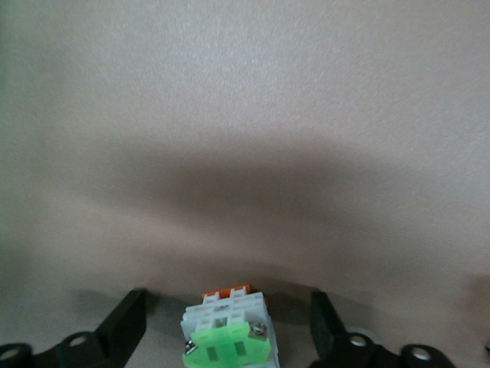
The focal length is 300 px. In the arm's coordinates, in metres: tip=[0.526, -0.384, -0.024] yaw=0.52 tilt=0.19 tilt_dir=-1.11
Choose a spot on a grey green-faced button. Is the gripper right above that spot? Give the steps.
Grey green-faced button: at (229, 344)
Spot straight below the gripper: (228, 299)
Offset right in the picture ≈ 0.004 m
Offset up in the picture ≈ 0.008 m (measured parallel to the ground, though from here the point appears below the landing spot)
Picture right, in the arm's axes = (cos(yaw), sin(yaw)) = (cos(0.52), sin(0.52)) = (0.868, 0.497)
Picture up, in the arm's axes = (-sin(yaw), cos(yaw)) = (-0.497, 0.868)
Move = offset right · picture right + offset up · picture up = 0.004 · (0.868, 0.497) + 0.008 · (-0.497, 0.868) = (-0.001, 0.009) m
New position = tip + move = (0.526, -0.384) + (-0.001, 0.009) = (0.525, -0.375) m
Distance to move = √((-0.001)² + 0.009²) = 0.009 m
Lined up (within 0.02 m)? 0.009 < 0.02, so yes
